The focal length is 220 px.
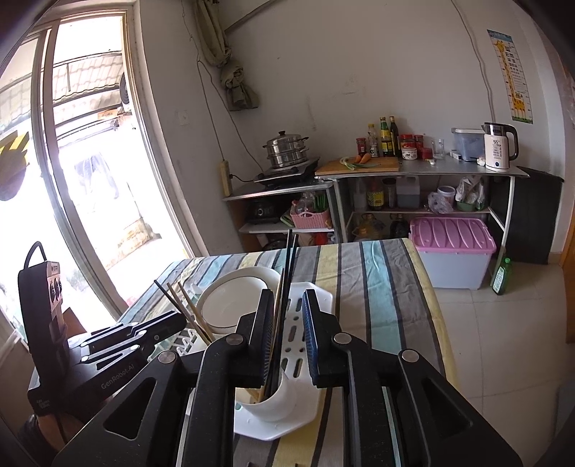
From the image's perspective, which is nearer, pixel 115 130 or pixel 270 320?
pixel 270 320

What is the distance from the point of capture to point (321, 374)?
0.064 meters

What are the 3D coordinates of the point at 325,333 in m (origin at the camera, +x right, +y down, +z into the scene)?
(0.016, 0.037, 0.083)

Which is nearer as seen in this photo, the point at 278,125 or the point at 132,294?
the point at 278,125

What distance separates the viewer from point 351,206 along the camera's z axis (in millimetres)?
1393

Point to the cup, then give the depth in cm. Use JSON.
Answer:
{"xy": [276, 402], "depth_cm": 18.9}

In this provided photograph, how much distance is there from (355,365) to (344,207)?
121.6 centimetres

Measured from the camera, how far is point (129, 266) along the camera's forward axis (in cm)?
267.5

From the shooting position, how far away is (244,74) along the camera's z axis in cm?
132.9

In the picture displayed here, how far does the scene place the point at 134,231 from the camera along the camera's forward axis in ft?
10.247

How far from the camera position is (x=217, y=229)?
4.613 ft

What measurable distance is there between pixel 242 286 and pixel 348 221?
1046 millimetres

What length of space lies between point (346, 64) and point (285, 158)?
2.629ft

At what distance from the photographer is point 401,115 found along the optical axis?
1100mm

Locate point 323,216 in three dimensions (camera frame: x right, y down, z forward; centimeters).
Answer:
(20.8, -13.6, 121.5)

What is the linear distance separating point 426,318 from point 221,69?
1.856 m

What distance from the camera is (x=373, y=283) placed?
1.284 feet

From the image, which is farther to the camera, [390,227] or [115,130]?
[115,130]

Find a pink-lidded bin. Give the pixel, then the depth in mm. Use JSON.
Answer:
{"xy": [452, 237], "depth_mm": 983}
